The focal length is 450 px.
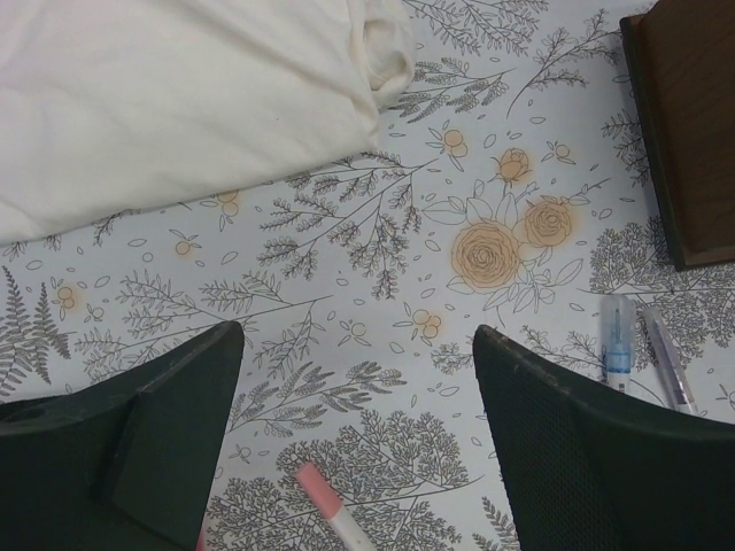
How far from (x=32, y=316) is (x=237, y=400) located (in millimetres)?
137

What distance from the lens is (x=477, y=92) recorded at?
266 millimetres

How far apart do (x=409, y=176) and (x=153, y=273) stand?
164 mm

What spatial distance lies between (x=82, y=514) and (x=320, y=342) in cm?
19.6

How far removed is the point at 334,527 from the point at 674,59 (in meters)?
0.305

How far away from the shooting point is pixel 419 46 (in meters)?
0.270

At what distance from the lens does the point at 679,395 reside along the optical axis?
0.242m

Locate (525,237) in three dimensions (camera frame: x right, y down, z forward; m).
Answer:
(0.097, -0.025, 0.260)

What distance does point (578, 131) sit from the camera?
26.2 cm

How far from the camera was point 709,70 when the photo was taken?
0.677 feet

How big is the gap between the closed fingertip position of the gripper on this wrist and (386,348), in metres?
0.114

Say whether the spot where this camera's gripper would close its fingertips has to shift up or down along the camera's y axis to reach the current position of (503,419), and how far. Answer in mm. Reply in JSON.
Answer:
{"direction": "down", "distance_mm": 18}

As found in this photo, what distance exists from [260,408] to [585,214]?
0.720ft

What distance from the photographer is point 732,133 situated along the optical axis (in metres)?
0.199

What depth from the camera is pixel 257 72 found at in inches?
9.91

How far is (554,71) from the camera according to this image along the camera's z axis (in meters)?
0.265

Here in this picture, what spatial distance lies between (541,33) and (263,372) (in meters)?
0.260

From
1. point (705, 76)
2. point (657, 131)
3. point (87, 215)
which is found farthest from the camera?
point (87, 215)

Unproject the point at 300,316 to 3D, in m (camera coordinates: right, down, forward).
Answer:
(-0.034, 0.021, 0.264)

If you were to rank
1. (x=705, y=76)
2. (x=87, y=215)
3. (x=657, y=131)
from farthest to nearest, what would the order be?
(x=87, y=215), (x=657, y=131), (x=705, y=76)

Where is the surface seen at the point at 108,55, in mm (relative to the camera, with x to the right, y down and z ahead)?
(-145, -130, 258)

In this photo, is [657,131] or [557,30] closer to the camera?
[657,131]

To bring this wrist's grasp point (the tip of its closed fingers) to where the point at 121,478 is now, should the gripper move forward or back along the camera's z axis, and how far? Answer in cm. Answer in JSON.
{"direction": "back", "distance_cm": 7.3}

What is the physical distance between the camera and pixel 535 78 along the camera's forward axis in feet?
0.869

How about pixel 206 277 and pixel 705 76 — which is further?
pixel 206 277

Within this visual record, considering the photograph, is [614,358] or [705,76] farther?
[614,358]

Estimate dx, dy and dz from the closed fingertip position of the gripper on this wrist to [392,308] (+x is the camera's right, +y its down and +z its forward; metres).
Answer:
(0.021, -0.001, 0.112)
